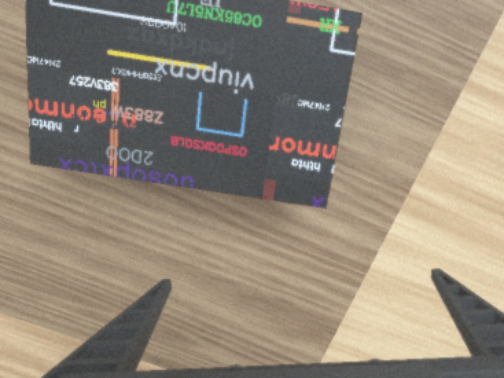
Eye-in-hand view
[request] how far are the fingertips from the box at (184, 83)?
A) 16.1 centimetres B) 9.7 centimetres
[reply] B) 9.7 centimetres
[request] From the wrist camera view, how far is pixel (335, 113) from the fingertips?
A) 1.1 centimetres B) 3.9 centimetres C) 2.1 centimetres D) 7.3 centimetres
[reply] D) 7.3 centimetres
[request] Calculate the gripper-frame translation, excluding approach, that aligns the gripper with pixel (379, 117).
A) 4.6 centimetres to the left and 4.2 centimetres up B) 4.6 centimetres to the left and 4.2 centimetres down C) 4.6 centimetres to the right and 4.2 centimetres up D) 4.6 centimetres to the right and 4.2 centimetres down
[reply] C) 4.6 centimetres to the right and 4.2 centimetres up
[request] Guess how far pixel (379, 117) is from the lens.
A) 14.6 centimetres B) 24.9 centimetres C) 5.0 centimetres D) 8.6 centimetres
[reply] B) 24.9 centimetres
